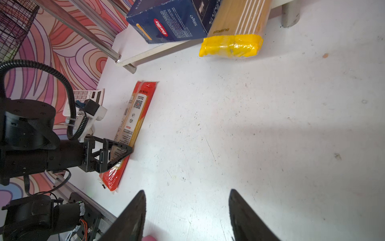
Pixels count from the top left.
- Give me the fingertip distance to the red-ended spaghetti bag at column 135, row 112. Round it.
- 31 cm
